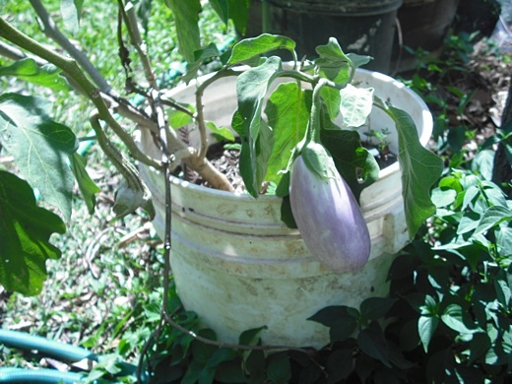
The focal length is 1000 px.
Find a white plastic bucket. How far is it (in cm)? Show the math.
Location: (267, 251)
Opposite edges: (178, 290), (430, 133)
Apparent size = √((430 − 178)² + (290 − 133)²) = 297 px
True size ≈ 32.5 cm
Distance from the camera = focal length × true size ÷ apparent size = 1000 × 32.5 ÷ 297 = 109.4 cm
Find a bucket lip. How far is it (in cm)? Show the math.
Location: (382, 171)
Opposite edges: (171, 183), (427, 108)
Apparent size = √((427 − 171)² + (183 − 108)²) = 267 px
True size ≈ 27.9 cm
Distance from the camera = focal length × true size ÷ apparent size = 1000 × 27.9 ÷ 267 = 104.5 cm
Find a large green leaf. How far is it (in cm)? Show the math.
Location: (254, 122)
Opposite edges: (250, 193), (266, 59)
Apparent size = √((266 − 250)² + (193 − 59)²) = 135 px
True size ≈ 12.0 cm
Distance from the camera = focal length × true size ÷ apparent size = 1000 × 12.0 ÷ 135 = 88.9 cm
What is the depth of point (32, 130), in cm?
91.2
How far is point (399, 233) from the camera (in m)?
1.07
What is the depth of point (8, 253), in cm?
103.2
